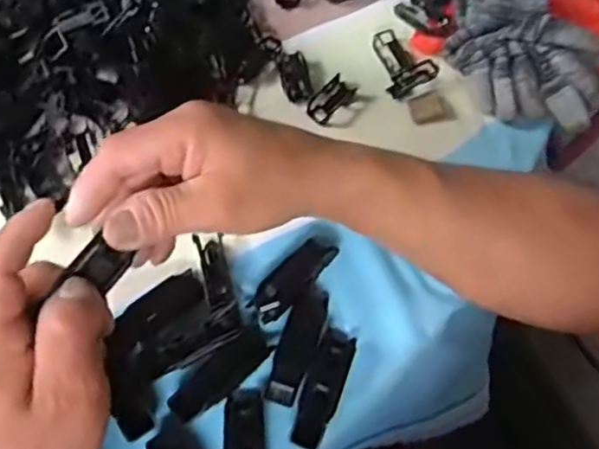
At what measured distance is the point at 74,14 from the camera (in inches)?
17.61

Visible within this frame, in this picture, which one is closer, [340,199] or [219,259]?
[340,199]

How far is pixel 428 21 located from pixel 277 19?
12.2 cm

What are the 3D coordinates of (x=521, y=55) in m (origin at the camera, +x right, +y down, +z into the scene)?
(0.162, -0.123, 0.443)

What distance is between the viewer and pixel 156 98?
0.450 meters

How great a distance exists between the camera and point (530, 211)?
1.216 ft

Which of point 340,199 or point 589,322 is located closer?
point 340,199

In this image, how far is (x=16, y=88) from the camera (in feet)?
1.499

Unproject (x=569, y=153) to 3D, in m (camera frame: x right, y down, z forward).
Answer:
(0.552, -0.146, 1.262)

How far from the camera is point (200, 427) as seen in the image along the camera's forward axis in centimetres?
39.4

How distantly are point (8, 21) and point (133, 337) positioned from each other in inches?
9.48

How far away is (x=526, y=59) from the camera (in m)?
0.444

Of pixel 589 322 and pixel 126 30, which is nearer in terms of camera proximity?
pixel 589 322

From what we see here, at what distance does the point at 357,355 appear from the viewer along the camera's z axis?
1.341 ft

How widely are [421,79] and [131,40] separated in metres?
0.217

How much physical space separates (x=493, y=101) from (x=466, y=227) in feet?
0.440

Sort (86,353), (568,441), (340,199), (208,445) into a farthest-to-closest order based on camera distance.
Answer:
(568,441) → (208,445) → (340,199) → (86,353)

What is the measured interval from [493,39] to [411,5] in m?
0.082

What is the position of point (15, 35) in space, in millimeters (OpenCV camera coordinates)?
(-203, -136, 453)

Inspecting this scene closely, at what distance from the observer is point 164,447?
1.263ft

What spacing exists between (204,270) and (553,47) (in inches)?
11.24

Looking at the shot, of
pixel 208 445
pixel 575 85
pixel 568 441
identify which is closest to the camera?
pixel 208 445

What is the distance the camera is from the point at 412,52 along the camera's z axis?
19.14 inches
